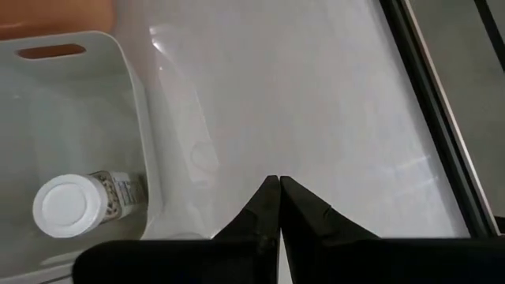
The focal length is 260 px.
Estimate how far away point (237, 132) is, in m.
0.314
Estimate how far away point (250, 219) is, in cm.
6.7
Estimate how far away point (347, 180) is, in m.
0.323
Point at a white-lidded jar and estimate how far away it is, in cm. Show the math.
Position in the image: (81, 200)
Endpoints: (77, 174), (96, 225)
Span in the image = sqrt((96 - 77)^2 + (225 - 174)^2) = 54 px
Real span: about 3.9 cm
Distance = focal length * real span / span in the image = 260 * 3.9 / 54 = 18.8 cm
